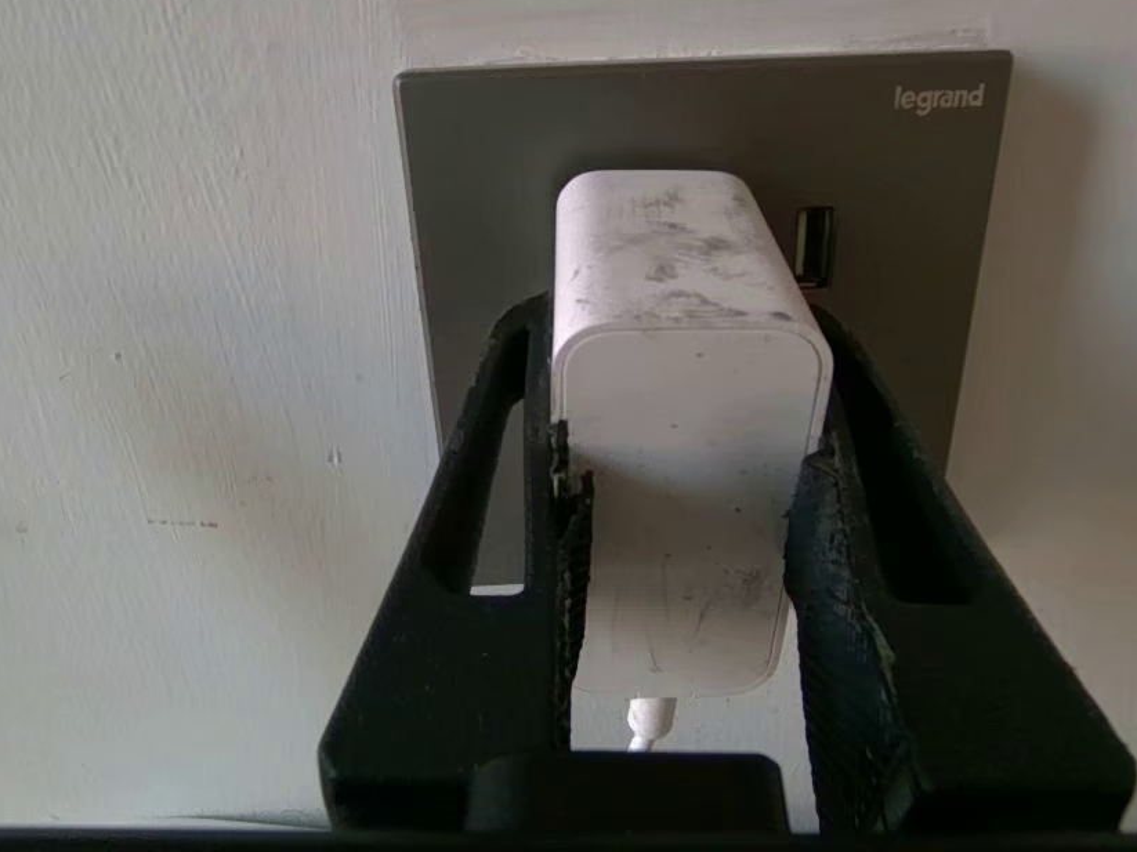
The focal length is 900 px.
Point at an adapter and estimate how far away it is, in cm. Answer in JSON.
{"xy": [688, 412], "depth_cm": 10.2}
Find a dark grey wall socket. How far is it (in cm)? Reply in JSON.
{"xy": [480, 177], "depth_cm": 13.7}
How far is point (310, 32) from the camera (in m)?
0.14
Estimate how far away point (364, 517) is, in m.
0.17
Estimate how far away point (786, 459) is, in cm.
10.6
